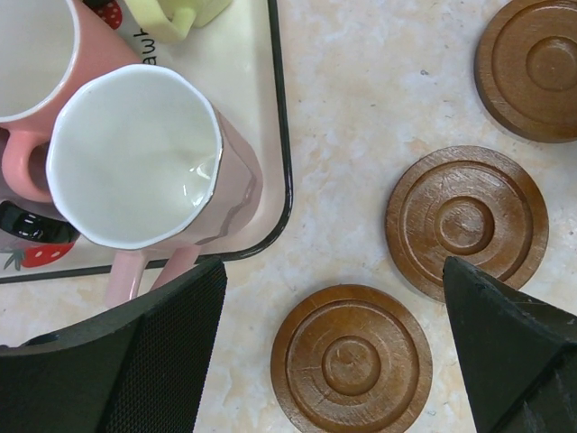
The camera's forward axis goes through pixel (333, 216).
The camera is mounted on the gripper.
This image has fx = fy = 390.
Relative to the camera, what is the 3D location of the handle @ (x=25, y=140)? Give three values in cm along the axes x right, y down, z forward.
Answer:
[-16.2, -4.0, 20.3]
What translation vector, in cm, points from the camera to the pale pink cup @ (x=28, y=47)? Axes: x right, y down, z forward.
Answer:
[-17.2, -9.5, 21.6]
